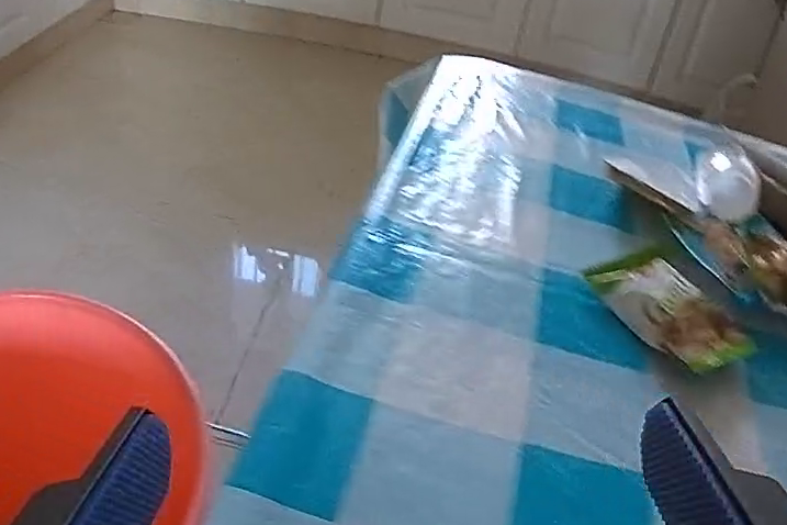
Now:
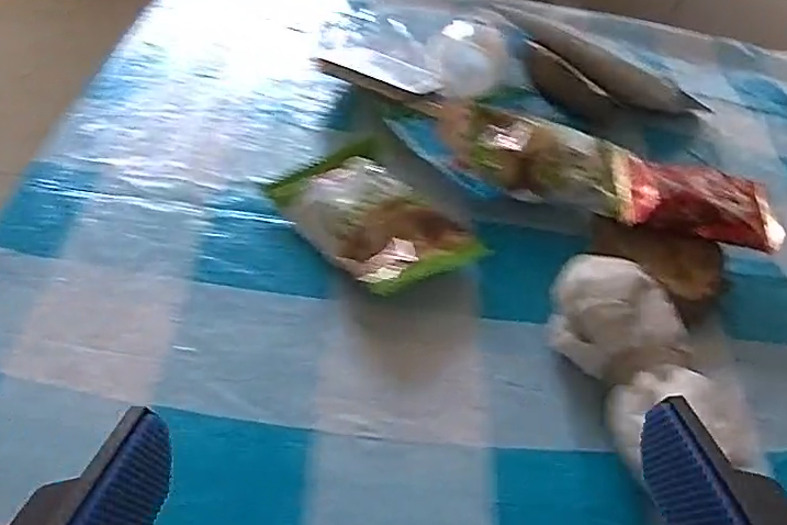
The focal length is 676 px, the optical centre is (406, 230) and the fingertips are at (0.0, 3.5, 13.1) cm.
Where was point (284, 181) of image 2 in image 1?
[600, 269]
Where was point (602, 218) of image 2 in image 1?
out of view
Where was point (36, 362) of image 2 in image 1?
[411, 395]
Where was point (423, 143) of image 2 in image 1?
[699, 254]
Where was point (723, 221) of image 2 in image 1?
out of view
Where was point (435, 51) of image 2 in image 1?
[695, 175]
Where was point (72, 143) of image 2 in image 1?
[398, 202]
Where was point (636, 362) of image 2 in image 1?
out of view
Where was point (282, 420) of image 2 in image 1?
[625, 463]
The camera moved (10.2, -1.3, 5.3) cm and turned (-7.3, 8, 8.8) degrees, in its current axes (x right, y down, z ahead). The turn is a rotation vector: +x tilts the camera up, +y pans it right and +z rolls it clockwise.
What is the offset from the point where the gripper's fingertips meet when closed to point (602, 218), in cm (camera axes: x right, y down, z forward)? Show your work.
In image 1: out of view, so can't triangulate
Estimated depth ≈ 29.8 cm
Right of the camera ≈ 8.9 cm
Down from the camera ≈ -0.6 cm
From the fingertips = (right, down, depth) − fingertips = (8.9, -0.6, 29.8) − (0.0, 3.5, 13.1) = (8.9, -4.1, 16.7) cm
Between the fingers? no
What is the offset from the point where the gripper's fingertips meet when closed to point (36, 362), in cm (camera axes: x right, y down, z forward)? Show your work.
In image 1: (411, 395)
Lens distortion: too large to triangulate
Estimated depth ≈ 20.6 cm
Right of the camera ≈ -12.8 cm
Down from the camera ≈ 4.6 cm
From the fingertips = (right, down, depth) − fingertips = (-12.8, 4.6, 20.6) − (0.0, 3.5, 13.1) = (-12.8, 1.1, 7.5) cm
Between the fingers? no
